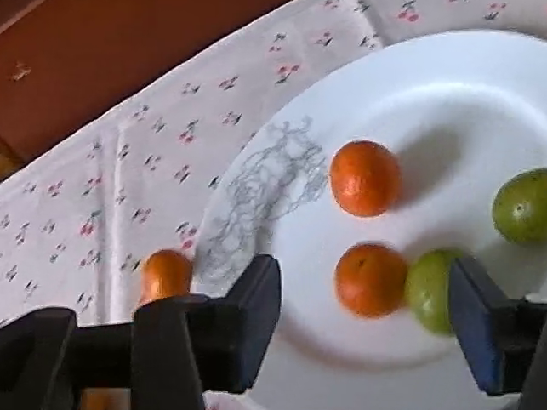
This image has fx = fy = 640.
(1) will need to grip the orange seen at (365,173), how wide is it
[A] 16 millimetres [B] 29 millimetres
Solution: B
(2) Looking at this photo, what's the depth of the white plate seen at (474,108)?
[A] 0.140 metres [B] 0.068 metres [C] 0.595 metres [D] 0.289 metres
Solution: D
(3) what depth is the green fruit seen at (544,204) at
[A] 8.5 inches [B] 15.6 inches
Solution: A
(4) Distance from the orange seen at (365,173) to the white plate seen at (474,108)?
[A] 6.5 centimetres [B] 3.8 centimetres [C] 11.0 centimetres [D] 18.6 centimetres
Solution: A
